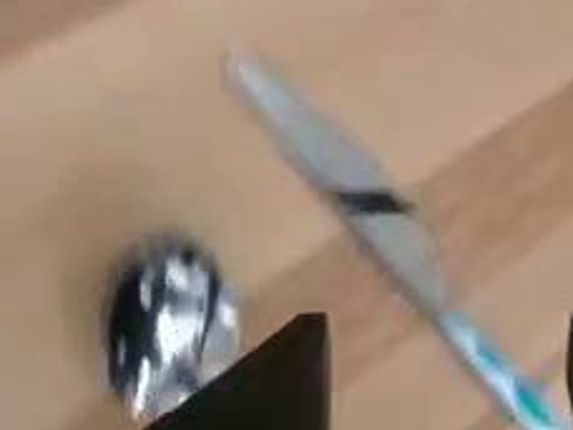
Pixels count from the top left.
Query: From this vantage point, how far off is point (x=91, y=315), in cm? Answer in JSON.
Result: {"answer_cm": 23.7}
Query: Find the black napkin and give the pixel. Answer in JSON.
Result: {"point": null}
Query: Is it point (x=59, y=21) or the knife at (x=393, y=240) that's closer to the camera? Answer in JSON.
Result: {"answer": "point (x=59, y=21)"}
